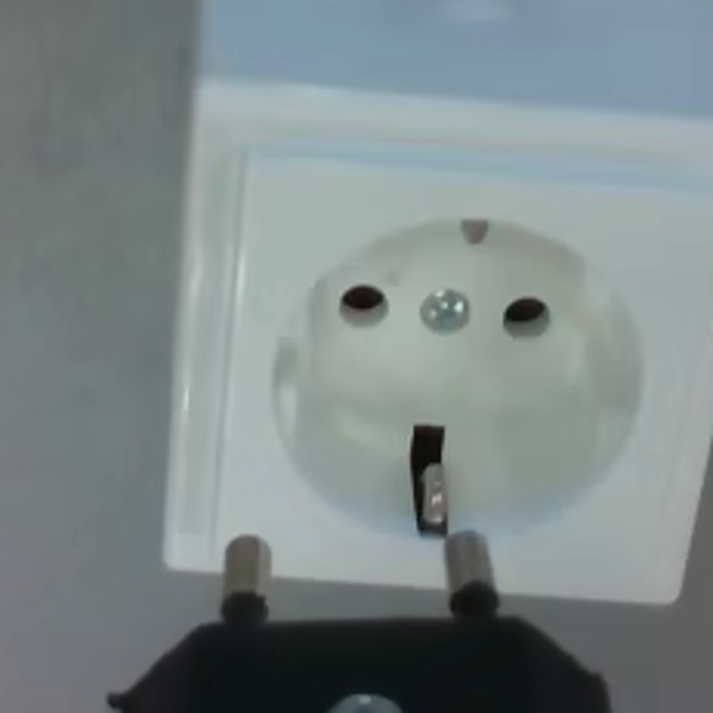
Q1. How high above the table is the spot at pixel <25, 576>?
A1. 0 millimeters

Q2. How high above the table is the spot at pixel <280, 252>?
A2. 52 millimeters

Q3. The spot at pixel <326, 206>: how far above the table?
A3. 52 millimeters

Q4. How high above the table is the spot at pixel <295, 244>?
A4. 52 millimeters

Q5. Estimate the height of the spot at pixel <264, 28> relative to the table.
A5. 31 millimeters

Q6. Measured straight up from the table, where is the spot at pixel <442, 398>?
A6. 35 millimeters

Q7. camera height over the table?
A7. 226 millimeters

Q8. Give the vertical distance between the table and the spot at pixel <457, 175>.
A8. 52 millimeters

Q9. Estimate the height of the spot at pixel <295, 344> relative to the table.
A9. 47 millimeters

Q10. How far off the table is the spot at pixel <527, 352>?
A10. 35 millimeters

